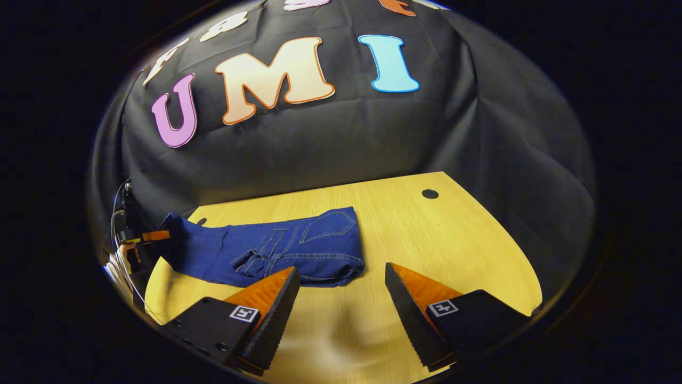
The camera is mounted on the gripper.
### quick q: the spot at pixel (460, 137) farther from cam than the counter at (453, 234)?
Yep.

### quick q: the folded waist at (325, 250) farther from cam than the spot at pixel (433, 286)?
Yep.

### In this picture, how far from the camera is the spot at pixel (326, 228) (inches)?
15.2 in.

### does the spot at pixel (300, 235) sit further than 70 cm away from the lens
Nope.

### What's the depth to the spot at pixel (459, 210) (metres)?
0.426 m.

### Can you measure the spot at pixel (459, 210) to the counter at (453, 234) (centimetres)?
12.3 cm.

